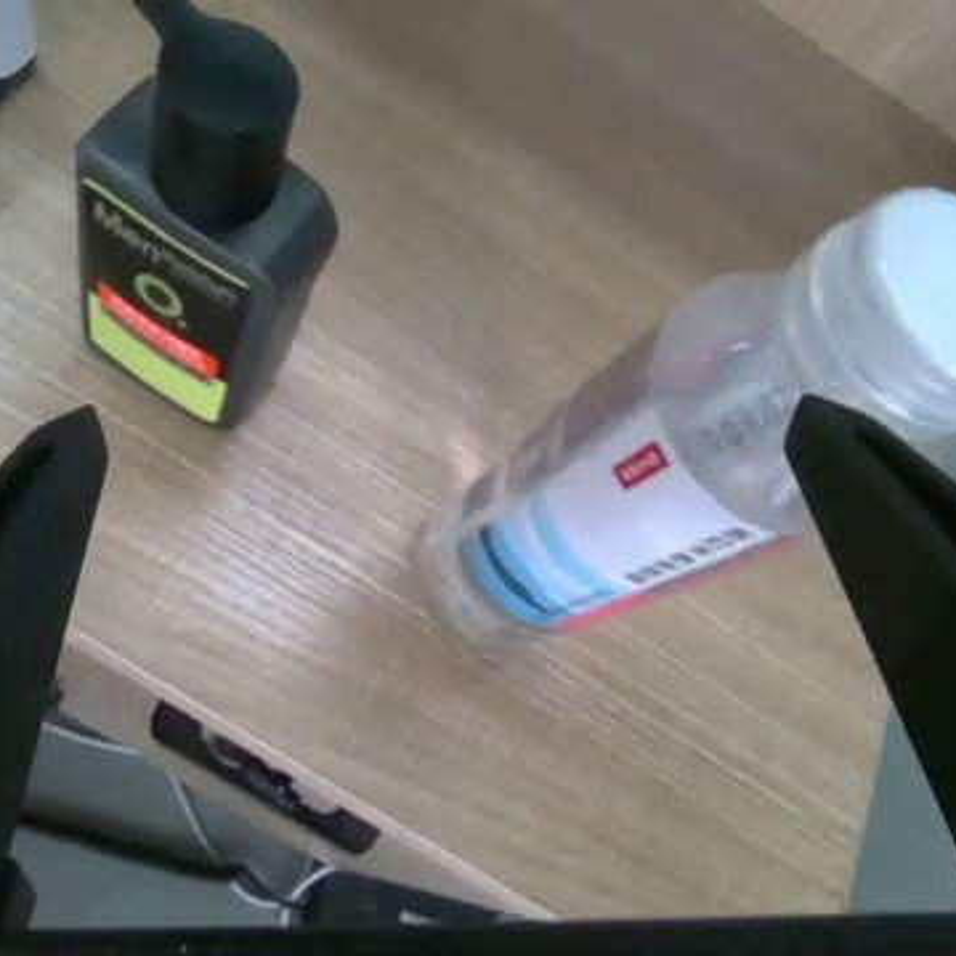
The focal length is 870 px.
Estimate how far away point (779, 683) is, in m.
0.342
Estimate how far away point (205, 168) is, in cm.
20.2
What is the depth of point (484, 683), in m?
0.309
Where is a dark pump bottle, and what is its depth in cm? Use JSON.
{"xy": [208, 216], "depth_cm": 21.6}
